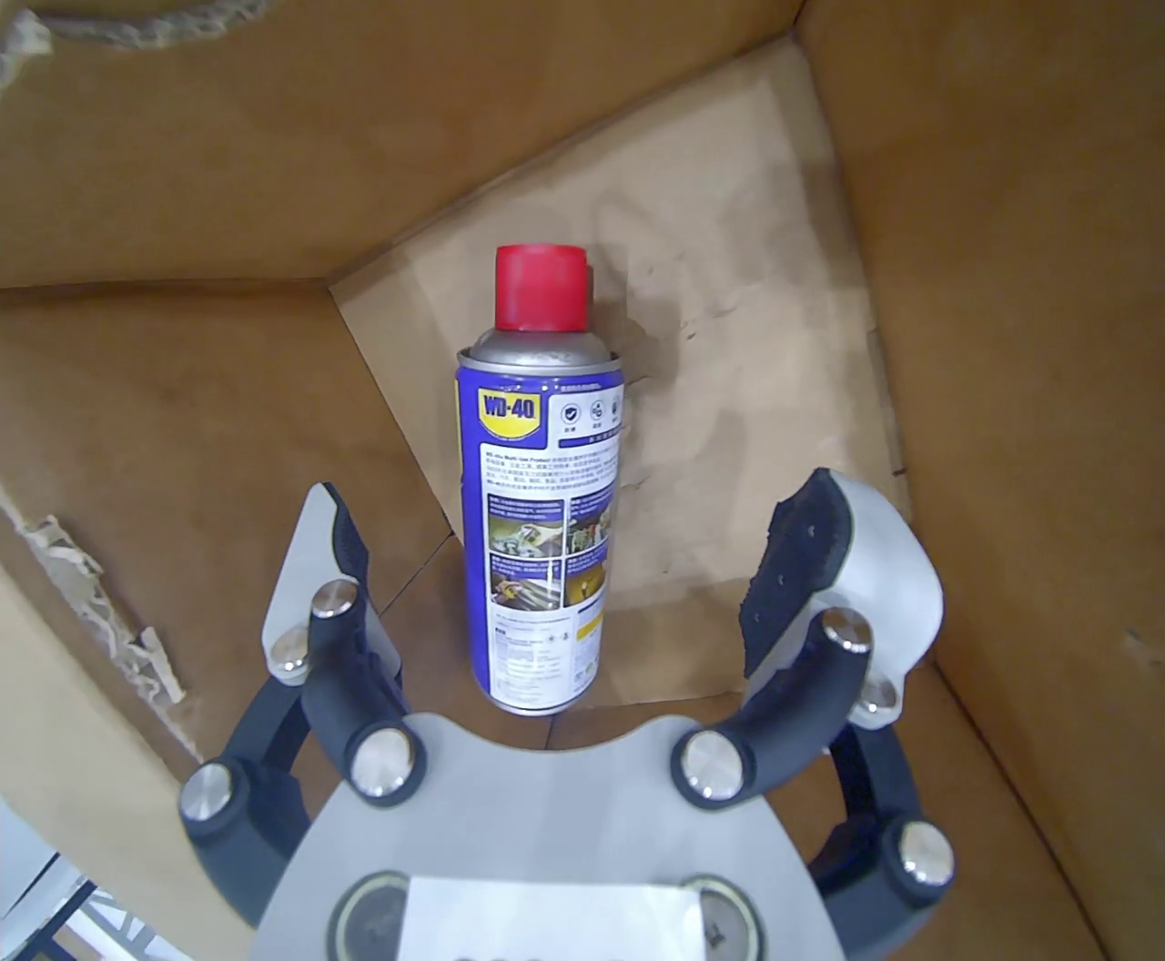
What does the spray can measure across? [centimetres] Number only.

5.9

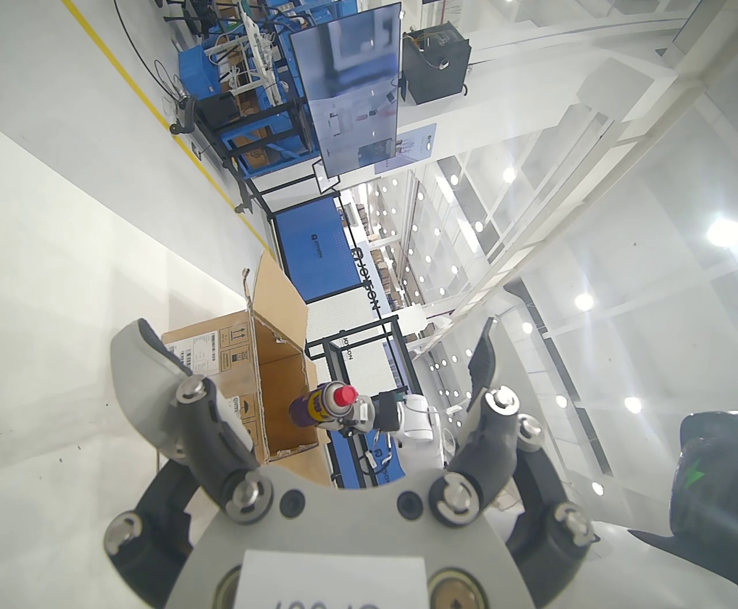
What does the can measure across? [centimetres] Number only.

6.5

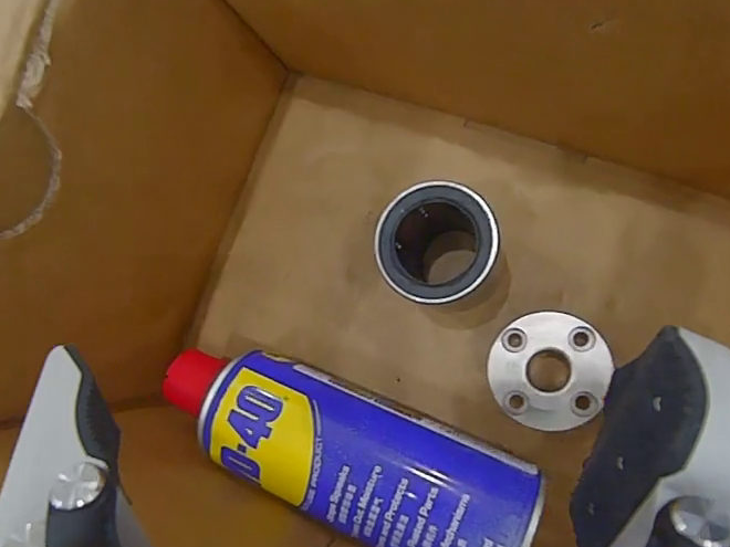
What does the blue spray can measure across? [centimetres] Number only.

6.1

